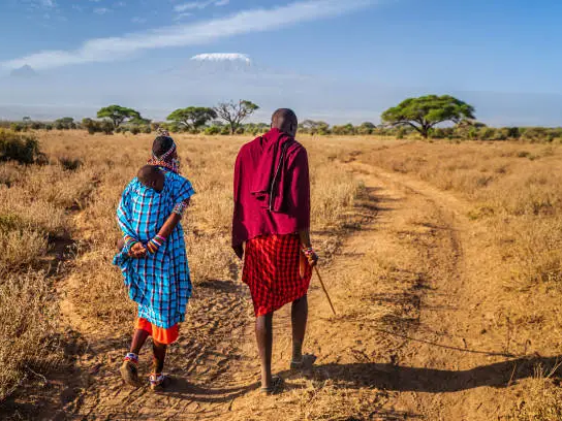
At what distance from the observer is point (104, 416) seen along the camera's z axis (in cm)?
272

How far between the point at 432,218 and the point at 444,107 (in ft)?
129

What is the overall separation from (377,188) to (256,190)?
383 inches

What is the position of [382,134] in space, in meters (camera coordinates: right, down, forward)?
(13.21, -9.87, 51.01)

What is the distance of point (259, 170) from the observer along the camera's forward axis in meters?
2.78

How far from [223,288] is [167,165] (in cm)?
241

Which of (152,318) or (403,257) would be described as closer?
(152,318)

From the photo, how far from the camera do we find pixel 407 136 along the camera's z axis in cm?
4403

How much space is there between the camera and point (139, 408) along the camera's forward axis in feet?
9.27

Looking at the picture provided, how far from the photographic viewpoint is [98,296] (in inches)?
163

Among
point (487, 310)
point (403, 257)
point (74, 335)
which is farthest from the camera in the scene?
point (403, 257)

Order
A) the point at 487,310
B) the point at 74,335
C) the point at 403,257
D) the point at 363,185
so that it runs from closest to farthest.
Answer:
the point at 74,335
the point at 487,310
the point at 403,257
the point at 363,185

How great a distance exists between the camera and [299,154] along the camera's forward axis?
2.70m

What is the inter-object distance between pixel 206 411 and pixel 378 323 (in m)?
2.00

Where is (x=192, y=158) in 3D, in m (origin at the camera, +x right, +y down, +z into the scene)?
(-3.67, -2.17, 16.11)

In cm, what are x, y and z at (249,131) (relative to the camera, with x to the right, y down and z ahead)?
(-465, -1162, 5729)

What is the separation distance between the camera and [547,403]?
278cm

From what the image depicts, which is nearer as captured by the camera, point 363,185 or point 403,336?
point 403,336

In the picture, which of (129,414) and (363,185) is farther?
(363,185)

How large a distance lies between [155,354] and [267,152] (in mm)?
1728

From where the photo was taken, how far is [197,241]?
240 inches

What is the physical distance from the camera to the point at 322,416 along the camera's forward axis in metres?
2.73

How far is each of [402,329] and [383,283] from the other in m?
1.06
